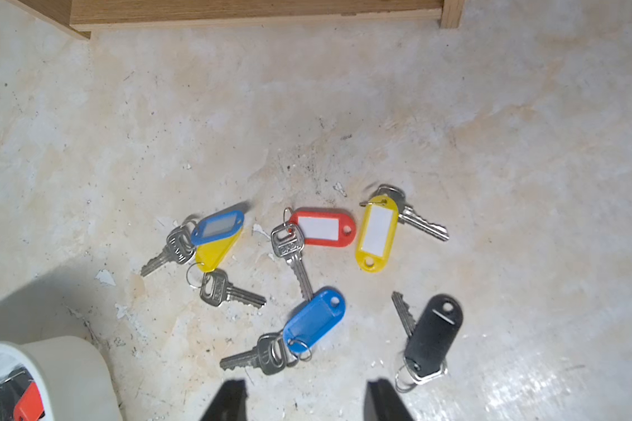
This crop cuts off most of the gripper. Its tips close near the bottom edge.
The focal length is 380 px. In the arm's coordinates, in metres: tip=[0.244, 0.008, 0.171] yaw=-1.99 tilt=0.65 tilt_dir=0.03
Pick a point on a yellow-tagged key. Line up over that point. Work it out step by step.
Yellow-tagged key: pixel (380, 217)
Where the gripper would land: (368, 299)
Offset right in the image ≈ 0.009 m
Offset up in the image ≈ 0.051 m
Image right, in the arm's axes = (cos(yaw), sin(yaw)) = (cos(-1.99), sin(-1.99)) = (-0.407, -0.913)
Image up, in the arm's axes = (-sin(yaw), cos(yaw)) = (0.913, -0.407)
Move = offset right × image right + offset up × image up = 0.009 × (-0.407, -0.913) + 0.051 × (0.913, -0.407) = (0.043, -0.029) m
New position = tip + move = (0.244, 0.008) + (0.043, -0.029) = (0.287, -0.021) m
Length of the move = √(0.043² + (-0.029)²) = 0.052 m
Lined up before the move (within 0.02 m)? 0.052 ≥ 0.02, so no
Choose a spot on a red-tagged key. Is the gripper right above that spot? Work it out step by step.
Red-tagged key: pixel (328, 227)
Where the gripper would land: (368, 299)
Offset right in the image ≈ -0.027 m
Offset up in the image ≈ 0.045 m
Image right, in the arm's axes = (cos(yaw), sin(yaw)) = (cos(-1.99), sin(-1.99)) = (-0.407, -0.913)
Image up, in the arm's axes = (-sin(yaw), cos(yaw)) = (0.913, -0.407)
Move = offset right × image right + offset up × image up = -0.027 × (-0.407, -0.913) + 0.045 × (0.913, -0.407) = (0.052, 0.006) m
New position = tip + move = (0.244, 0.008) + (0.052, 0.006) = (0.296, 0.014) m
Length of the move = √(0.052² + 0.006²) = 0.052 m
Lined up (within 0.02 m)? 0.052 ≥ 0.02, so no
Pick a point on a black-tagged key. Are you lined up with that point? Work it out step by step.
Black-tagged key: pixel (439, 324)
Where the gripper would land: (368, 299)
Offset right in the image ≈ 0.043 m
Offset up in the image ≈ -0.011 m
Image right, in the arm's axes = (cos(yaw), sin(yaw)) = (cos(-1.99), sin(-1.99)) = (-0.407, -0.913)
Image up, in the arm's axes = (-sin(yaw), cos(yaw)) = (0.913, -0.407)
Move = offset right × image right + offset up × image up = 0.043 × (-0.407, -0.913) + (-0.011) × (0.913, -0.407) = (-0.028, -0.035) m
New position = tip + move = (0.244, 0.008) + (-0.028, -0.035) = (0.216, -0.027) m
Length of the move = √((-0.028)² + (-0.035)²) = 0.045 m
Lined up (within 0.02 m)? 0.045 ≥ 0.02, so no
